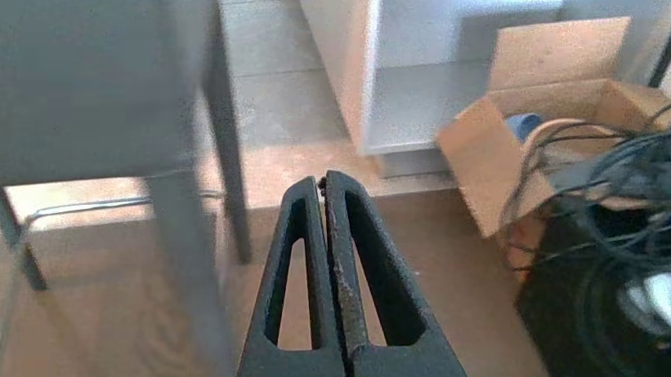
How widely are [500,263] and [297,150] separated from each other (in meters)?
0.503

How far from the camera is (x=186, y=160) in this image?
0.343 m

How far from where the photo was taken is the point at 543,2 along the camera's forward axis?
1211 millimetres

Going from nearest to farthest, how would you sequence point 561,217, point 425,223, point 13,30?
point 13,30 → point 561,217 → point 425,223

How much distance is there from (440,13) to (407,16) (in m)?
0.072

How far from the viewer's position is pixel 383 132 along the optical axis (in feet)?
3.511

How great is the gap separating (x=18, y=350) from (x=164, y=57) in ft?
2.420

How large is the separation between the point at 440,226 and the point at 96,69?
834 mm

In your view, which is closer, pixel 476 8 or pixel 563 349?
pixel 563 349

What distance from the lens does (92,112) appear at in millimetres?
310

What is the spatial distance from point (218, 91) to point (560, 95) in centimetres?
62.3

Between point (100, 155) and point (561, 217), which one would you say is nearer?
point (100, 155)

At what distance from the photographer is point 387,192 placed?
1.111 meters

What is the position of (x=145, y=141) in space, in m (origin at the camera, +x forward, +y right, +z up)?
(0.329, -0.121, 0.030)

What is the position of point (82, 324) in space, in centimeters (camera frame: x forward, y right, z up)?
(84.5, -42.8, -23.0)

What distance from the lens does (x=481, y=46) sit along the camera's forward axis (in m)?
1.258

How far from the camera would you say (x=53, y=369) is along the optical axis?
0.780 m

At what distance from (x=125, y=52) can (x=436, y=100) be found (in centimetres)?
93.1

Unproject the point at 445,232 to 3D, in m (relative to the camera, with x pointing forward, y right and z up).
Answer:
(1.030, 0.207, -0.084)

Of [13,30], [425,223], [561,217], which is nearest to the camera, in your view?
[13,30]

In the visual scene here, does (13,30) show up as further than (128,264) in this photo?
No

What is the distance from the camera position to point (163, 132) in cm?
32.8

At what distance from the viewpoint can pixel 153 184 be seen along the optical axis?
354 millimetres
